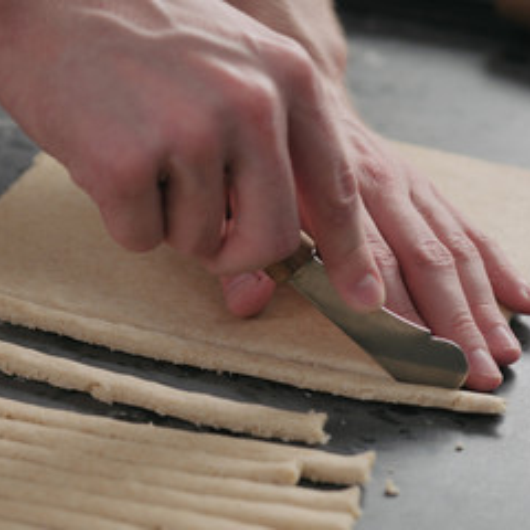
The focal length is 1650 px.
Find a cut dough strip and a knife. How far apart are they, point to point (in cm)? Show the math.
Cut dough strip: pixel (40, 471), depth ≈ 58.6 cm
Knife: pixel (376, 325), depth ≈ 63.9 cm
Difference across the image ≈ 13.9 cm
Depth difference = 63.9 − 58.6 = 5.3 cm
Straight-line distance = √(difference across the image² + depth difference²) = √(13.9² + 5.3²) = 14.9 cm
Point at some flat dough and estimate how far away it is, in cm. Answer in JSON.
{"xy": [73, 376], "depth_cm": 64.0}
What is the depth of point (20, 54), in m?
0.621
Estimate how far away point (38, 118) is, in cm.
61.7
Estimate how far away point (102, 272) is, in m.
0.714
